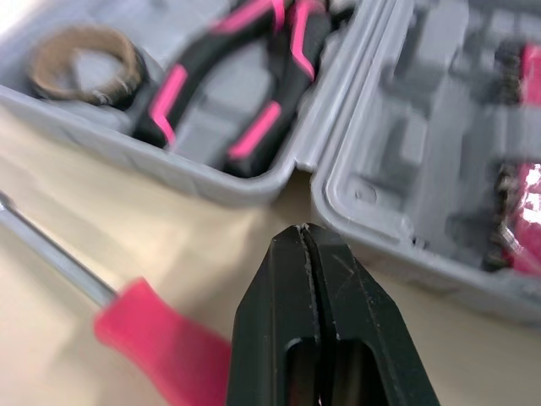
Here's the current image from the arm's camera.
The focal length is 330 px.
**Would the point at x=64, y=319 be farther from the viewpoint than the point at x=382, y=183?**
No.

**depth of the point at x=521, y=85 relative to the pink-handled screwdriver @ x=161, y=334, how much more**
4.8 cm.

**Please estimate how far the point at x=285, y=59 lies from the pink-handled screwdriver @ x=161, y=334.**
11.0 cm.

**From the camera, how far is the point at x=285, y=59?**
13.4 cm.

